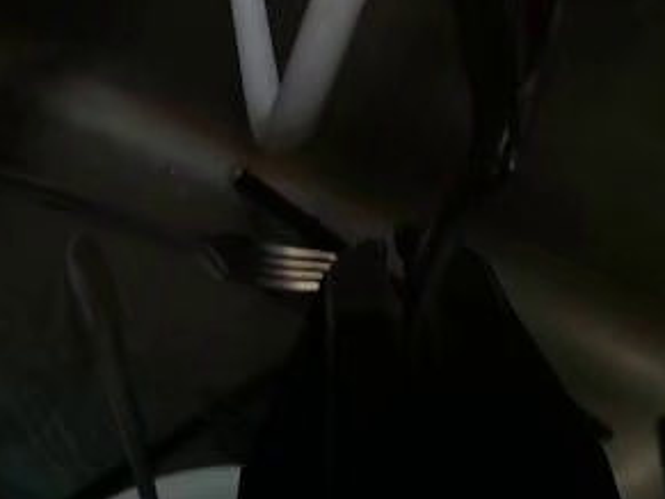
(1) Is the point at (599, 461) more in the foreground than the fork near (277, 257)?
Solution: Yes
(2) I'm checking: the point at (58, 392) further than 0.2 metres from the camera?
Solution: Yes
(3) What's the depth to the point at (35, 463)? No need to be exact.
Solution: The depth is 34 centimetres.
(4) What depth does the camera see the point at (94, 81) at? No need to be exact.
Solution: 41 centimetres, roughly.
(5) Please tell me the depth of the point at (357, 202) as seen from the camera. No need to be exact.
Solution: Maybe 45 centimetres.
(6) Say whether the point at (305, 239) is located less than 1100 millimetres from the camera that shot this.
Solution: Yes
